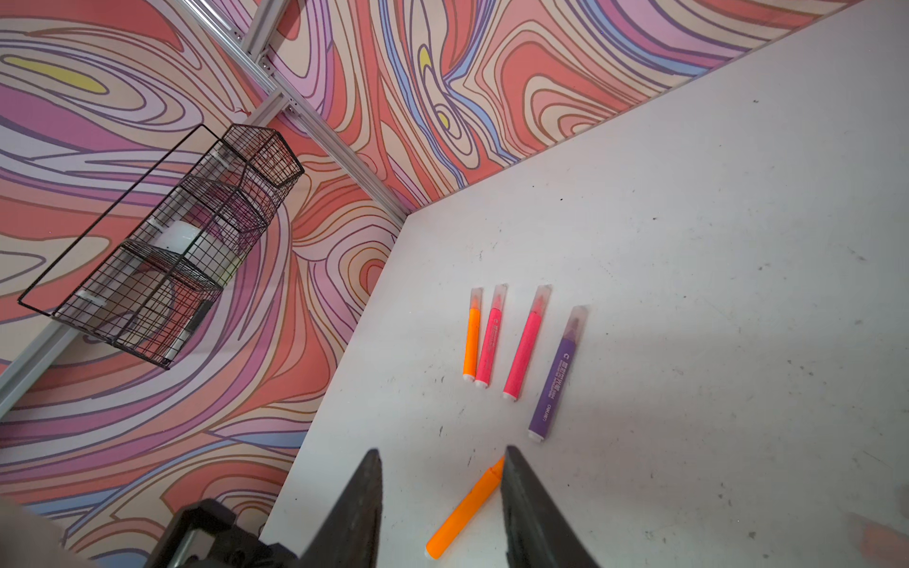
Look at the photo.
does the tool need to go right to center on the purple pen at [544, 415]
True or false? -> True
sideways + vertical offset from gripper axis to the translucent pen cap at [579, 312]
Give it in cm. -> Move 15 cm right and 10 cm down.
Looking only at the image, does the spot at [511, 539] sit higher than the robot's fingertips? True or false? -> False.
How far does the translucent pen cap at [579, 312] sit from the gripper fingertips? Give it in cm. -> Looks like 30 cm.
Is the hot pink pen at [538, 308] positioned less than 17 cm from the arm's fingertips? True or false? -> False
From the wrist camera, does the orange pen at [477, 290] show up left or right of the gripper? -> Going by the photo, right.
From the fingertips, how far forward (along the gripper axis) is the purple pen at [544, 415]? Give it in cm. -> Something like 16 cm.
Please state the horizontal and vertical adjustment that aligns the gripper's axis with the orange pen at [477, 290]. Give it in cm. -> The sideways and vertical offset from the gripper's axis to the orange pen at [477, 290] is 6 cm right and 14 cm down.
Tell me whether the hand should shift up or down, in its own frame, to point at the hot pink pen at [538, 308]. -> The gripper should go down.
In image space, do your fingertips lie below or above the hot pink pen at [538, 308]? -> In the frame, the fingertips are below the hot pink pen at [538, 308].
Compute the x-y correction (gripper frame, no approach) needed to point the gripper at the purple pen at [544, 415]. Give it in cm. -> The gripper should go 10 cm right and 16 cm down.
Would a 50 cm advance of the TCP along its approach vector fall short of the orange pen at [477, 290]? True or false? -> False
